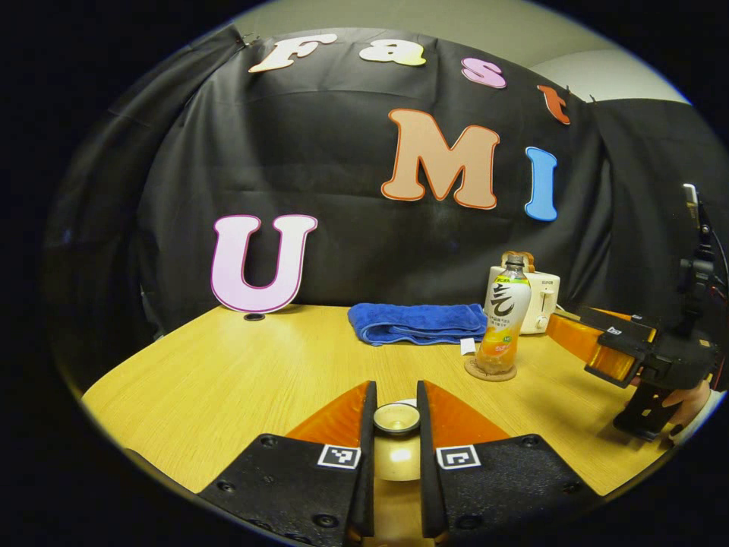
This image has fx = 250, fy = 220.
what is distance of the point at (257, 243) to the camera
The depth is 0.620 meters.

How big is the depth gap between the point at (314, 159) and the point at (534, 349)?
0.205 meters farther.

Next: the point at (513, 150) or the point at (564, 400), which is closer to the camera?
The nearer one is the point at (564, 400).

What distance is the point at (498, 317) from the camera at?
The camera is 0.285 meters from the point at (498, 317).

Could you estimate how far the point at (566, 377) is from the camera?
0.252 meters from the camera.

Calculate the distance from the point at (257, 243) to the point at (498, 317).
Close to 0.601 meters.

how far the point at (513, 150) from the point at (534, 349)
The distance is about 0.691 meters.

